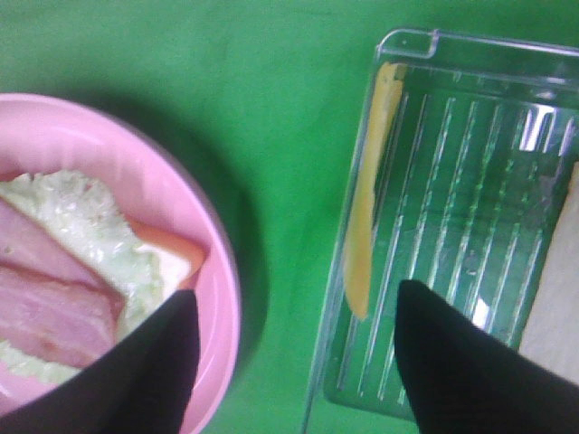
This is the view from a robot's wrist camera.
For the point at (360,400) and the point at (479,135), whose distance to the camera is larger? Answer in a sentence.
The point at (360,400), it's more distant.

Please tell me the depth of the point at (122,155) as seen from the camera. In m, please. Tell me briefly.
About 0.23 m.

For this image, determine the depth of the point at (201,126). In m, please. Answer in a sentence.
It's about 0.23 m away.

distance from camera to the point at (268,24) (m)? Answer in a sentence.
The depth is 0.22 m.

Depth to the point at (159,268), please. In m, please. Tell me briefly.
Approximately 0.23 m.

Tell me the distance from the viewpoint to the point at (4,246). In m, please. Tell me briefly.
Depth: 0.23 m.

